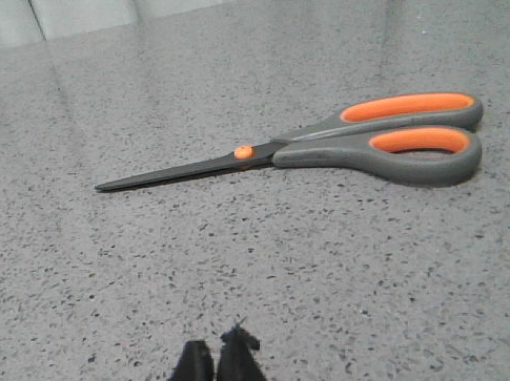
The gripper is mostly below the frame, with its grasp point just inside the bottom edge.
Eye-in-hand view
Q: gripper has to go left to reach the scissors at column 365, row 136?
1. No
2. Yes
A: 1
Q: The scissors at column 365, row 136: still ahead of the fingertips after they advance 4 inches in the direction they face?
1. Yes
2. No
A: 1
